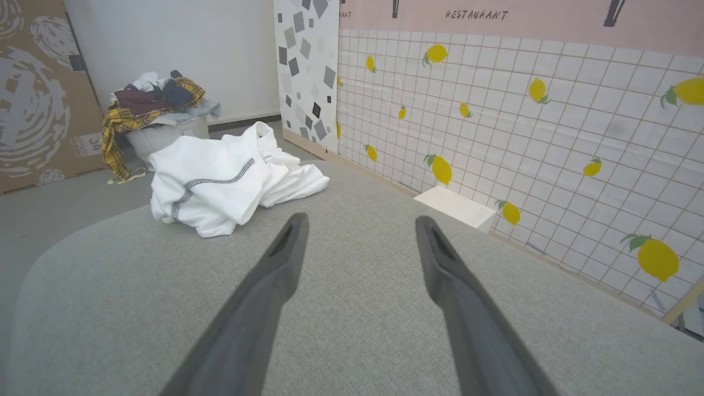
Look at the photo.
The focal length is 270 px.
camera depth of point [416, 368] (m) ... 0.22
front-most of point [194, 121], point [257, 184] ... point [257, 184]
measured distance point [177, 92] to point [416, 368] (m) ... 1.43
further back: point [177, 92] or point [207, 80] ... point [207, 80]
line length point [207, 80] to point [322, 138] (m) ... 0.90
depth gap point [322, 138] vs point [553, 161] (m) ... 0.74
